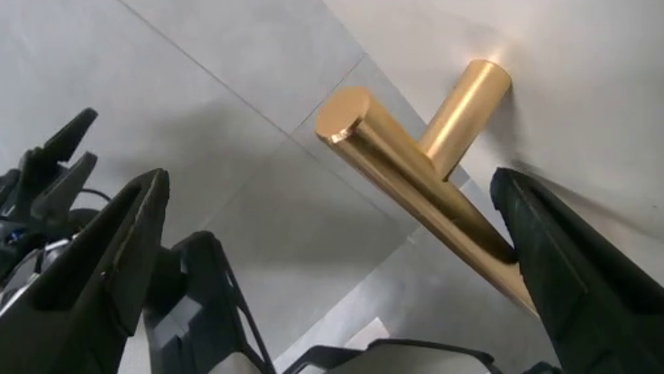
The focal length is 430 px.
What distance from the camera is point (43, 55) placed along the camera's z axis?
46.2 cm

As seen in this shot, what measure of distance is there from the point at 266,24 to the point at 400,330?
587mm

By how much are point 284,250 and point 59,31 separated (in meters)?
0.480

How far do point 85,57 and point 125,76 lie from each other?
4.9 centimetres

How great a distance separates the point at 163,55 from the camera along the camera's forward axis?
51.4 centimetres

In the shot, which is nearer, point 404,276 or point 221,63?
point 221,63

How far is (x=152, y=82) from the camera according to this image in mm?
527

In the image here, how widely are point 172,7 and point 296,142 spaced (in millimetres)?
260

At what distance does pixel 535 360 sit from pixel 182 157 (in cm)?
60.6

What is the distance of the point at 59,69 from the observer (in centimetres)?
47.5

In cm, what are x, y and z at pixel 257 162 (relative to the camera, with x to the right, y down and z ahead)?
(-11.9, -3.9, 64.7)

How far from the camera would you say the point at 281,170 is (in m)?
0.673

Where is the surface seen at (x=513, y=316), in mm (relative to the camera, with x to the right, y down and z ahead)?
(288, 207, 689)

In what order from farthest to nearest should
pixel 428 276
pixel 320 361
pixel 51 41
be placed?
pixel 428 276, pixel 320 361, pixel 51 41

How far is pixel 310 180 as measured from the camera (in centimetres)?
70.5

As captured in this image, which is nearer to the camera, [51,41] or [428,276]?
[51,41]

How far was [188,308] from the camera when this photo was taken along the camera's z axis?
18.09 inches

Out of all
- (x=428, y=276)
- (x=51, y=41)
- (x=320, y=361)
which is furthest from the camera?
(x=428, y=276)

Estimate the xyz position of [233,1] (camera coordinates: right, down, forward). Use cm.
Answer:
(-12.4, -23.0, 51.4)

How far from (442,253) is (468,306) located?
115 millimetres

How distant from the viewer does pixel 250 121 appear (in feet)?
1.991

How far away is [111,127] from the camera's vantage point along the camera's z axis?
0.533m

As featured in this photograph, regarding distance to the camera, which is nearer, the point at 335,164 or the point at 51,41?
the point at 51,41
